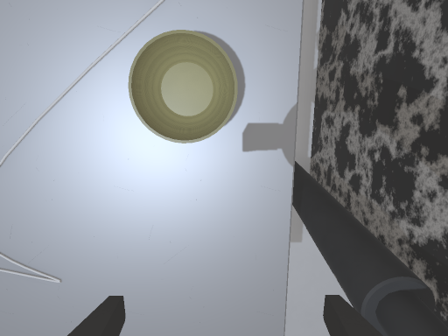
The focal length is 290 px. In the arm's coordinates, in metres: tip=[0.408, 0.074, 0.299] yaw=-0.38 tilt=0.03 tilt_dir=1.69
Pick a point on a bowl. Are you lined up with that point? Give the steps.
Bowl: at (183, 86)
Where the gripper would land: (226, 167)
Gap right in the picture: about -0.045 m
Gap up in the picture: about 0.091 m
Picture right, in the arm's axes = (cos(yaw), sin(yaw)) = (cos(-0.38), sin(-0.38)) = (0.929, -0.371)
Picture up, in the arm's axes = (-sin(yaw), cos(yaw)) = (0.371, 0.929)
Move = gap right * picture right + gap up * picture up = -0.045 * (0.929, -0.371) + 0.091 * (0.371, 0.929) = (-0.008, 0.101) m
Target = tip + move = (0.408, 0.074) + (-0.008, 0.101) = (0.400, 0.175) m
Length of the move = sqrt((-0.008)^2 + 0.101^2) = 0.101 m
Lined up (within 0.02 m)? 0.101 >= 0.02, so no
